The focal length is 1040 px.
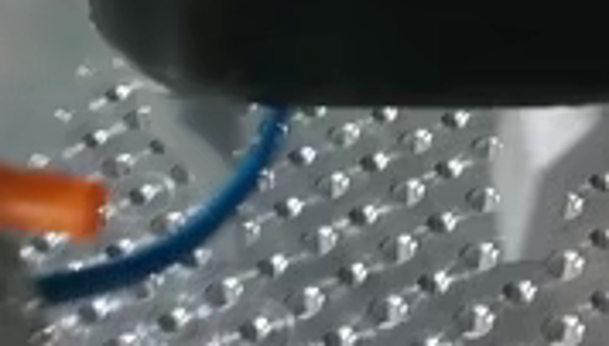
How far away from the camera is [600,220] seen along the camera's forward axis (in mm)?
261

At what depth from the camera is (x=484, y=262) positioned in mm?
257

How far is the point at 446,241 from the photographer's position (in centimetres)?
25.9

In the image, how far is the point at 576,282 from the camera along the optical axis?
0.813 ft

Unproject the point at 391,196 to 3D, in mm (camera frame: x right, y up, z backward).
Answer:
(23, -6, -271)

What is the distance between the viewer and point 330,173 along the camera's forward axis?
0.279 metres

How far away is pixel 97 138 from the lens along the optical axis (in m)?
0.298

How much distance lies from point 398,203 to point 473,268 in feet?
0.089

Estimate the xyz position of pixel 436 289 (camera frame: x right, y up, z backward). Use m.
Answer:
(0.032, -0.028, -0.252)

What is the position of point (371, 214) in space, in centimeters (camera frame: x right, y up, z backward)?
(1.7, -1.1, -26.9)

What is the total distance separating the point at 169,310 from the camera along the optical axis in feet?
0.820

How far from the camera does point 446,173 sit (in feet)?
0.919

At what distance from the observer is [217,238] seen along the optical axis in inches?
10.47
